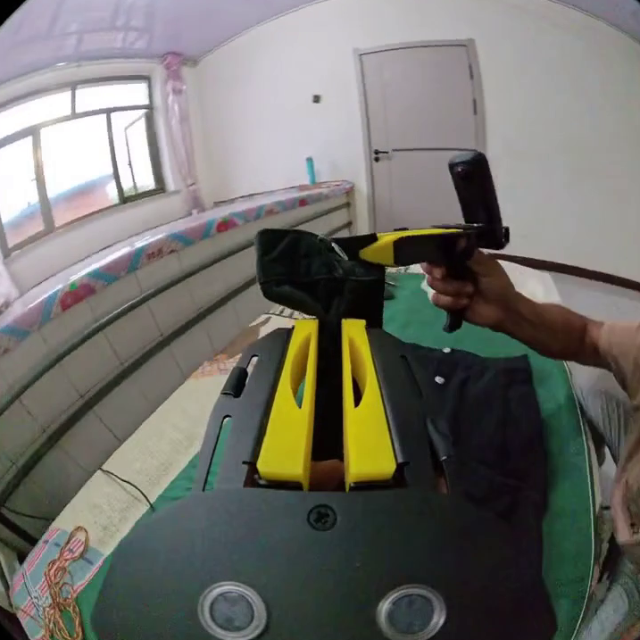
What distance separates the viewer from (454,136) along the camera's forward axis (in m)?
1.75

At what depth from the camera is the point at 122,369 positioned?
0.89 meters

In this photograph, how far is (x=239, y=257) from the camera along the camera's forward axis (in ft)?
4.63

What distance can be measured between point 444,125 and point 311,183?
148.0 centimetres

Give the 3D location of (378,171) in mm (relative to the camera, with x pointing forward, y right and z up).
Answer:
(2291, 580, 1527)

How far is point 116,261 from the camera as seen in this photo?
813mm

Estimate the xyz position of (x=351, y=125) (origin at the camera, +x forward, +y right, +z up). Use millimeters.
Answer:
(2128, 296, 1999)

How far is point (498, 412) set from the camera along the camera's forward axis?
0.43m

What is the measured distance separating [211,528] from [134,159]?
390.4 centimetres

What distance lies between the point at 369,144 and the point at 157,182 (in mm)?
2744

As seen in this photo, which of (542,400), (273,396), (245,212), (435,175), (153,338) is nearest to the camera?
(273,396)

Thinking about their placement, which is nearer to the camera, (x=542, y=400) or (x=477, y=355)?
(x=542, y=400)

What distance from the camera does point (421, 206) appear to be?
228.8 centimetres

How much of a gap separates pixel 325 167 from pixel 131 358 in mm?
2583

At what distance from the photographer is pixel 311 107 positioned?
216.5 centimetres

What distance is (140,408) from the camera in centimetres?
96.9

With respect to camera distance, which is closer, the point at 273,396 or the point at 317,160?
the point at 273,396

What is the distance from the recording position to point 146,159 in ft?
8.11

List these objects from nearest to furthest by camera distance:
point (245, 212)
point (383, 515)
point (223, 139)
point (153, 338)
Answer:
point (383, 515), point (153, 338), point (245, 212), point (223, 139)

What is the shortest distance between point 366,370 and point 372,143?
2.77 meters

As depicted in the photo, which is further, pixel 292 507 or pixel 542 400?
pixel 542 400

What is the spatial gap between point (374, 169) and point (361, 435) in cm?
278.5

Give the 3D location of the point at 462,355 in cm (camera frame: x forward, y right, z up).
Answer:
(59.6, 37.8, -9.3)
